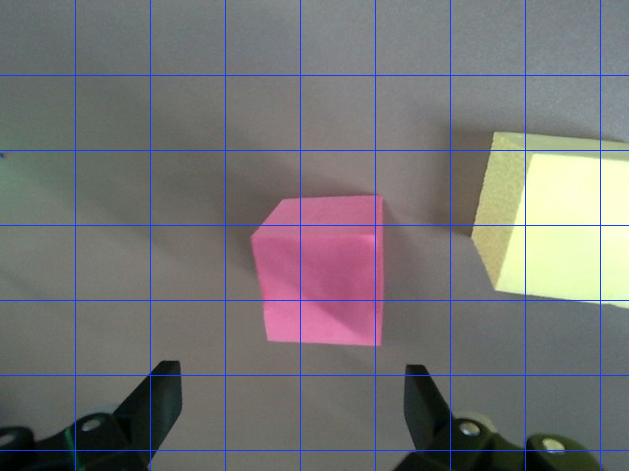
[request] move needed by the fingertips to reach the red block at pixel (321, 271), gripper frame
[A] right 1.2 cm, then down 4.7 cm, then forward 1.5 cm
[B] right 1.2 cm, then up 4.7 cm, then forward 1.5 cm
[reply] [B] right 1.2 cm, then up 4.7 cm, then forward 1.5 cm
